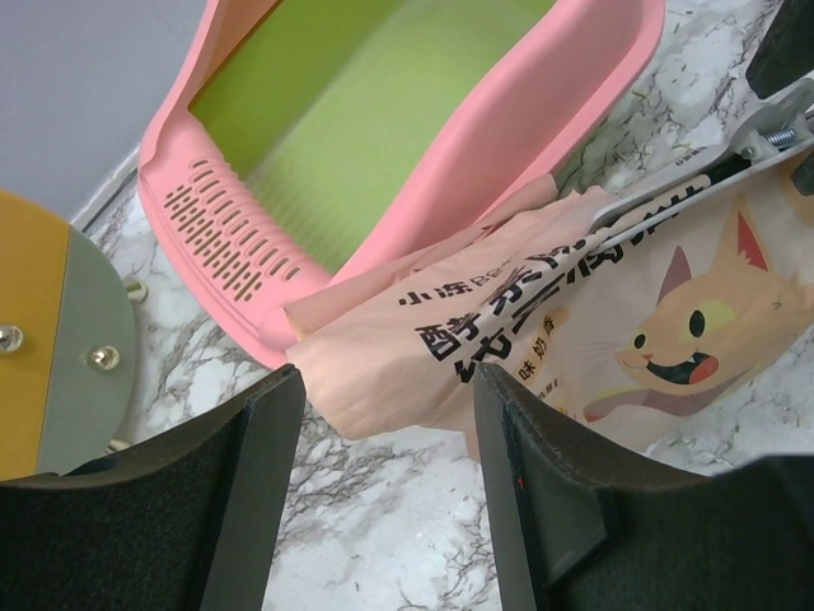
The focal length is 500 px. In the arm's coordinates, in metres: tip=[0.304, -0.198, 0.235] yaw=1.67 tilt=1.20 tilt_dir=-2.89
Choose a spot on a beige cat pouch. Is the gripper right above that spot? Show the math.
Beige cat pouch: pixel (631, 312)
Spot straight below the gripper: (421, 388)
Gap right in the picture ≈ 0.077 m
Gap up in the picture ≈ 0.036 m
Picture right, in the arm's axes = (cos(yaw), sin(yaw)) = (cos(1.67), sin(1.67)) = (-0.099, 0.995)
Picture up, in the arm's axes = (-sin(yaw), cos(yaw)) = (-0.995, -0.099)
Move = gap right × picture right + gap up × picture up = 0.077 × (-0.099, 0.995) + 0.036 × (-0.995, -0.099) = (-0.043, 0.073) m
New position = tip + move = (0.304, -0.198) + (-0.043, 0.073) = (0.261, -0.125) m
Length of the move = √((-0.043)² + 0.073²) = 0.085 m
Lined up (within 0.02 m)? 0.085 ≥ 0.02, so no
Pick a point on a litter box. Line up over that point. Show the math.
Litter box: pixel (328, 136)
Spot straight below the gripper: (421, 388)
Gap right in the picture ≈ -0.146 m
Gap up in the picture ≈ 0.262 m
Picture right, in the arm's axes = (cos(yaw), sin(yaw)) = (cos(1.67), sin(1.67)) = (-0.099, 0.995)
Picture up, in the arm's axes = (-sin(yaw), cos(yaw)) = (-0.995, -0.099)
Move = gap right × picture right + gap up × picture up = -0.146 × (-0.099, 0.995) + 0.262 × (-0.995, -0.099) = (-0.246, -0.171) m
New position = tip + move = (0.304, -0.198) + (-0.246, -0.171) = (0.058, -0.369) m
Length of the move = √((-0.246)² + (-0.171)²) = 0.300 m
Already lined up (within 0.02 m)? 0.300 ≥ 0.02, so no
